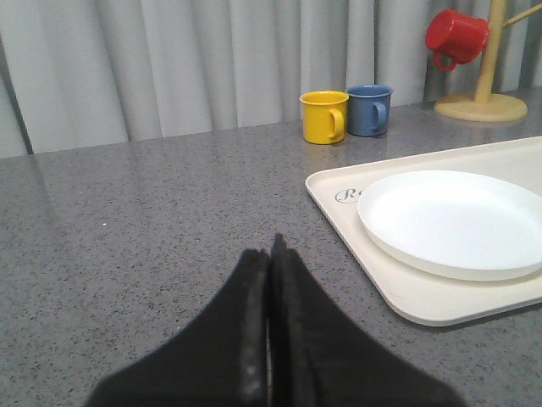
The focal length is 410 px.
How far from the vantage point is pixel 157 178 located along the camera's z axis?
58.6cm

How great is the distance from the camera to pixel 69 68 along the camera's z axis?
0.660 meters

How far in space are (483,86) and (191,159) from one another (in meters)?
0.522

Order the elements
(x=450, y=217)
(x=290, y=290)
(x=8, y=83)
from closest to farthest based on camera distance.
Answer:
(x=290, y=290) < (x=450, y=217) < (x=8, y=83)

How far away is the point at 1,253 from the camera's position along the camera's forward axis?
0.438m

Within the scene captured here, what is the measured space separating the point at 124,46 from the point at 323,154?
1.206 feet

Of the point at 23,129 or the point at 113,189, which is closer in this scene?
the point at 113,189

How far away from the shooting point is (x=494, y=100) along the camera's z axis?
0.769m

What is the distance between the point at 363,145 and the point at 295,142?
0.109 m

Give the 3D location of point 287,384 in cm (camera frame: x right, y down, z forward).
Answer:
(0.3, 3.6, 7.5)

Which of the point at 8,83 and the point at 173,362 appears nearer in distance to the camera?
the point at 173,362

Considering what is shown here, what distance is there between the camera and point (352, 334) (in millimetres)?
74

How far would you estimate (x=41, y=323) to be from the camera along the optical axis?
0.340 metres

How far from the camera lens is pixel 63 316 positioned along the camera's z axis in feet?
1.134

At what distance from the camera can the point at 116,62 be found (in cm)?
68.5

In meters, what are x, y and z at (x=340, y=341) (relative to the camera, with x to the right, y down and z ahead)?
(0.012, 0.027, 0.071)

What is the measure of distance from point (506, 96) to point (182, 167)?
617 millimetres

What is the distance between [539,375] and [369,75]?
0.608 m

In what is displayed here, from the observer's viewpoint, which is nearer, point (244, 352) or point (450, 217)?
point (244, 352)

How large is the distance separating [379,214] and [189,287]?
215mm

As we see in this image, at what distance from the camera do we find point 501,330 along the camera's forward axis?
0.304 meters

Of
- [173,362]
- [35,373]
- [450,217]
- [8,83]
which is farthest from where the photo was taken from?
[8,83]

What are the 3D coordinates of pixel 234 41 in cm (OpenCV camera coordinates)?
(-6.3, -24.0, 70.1)
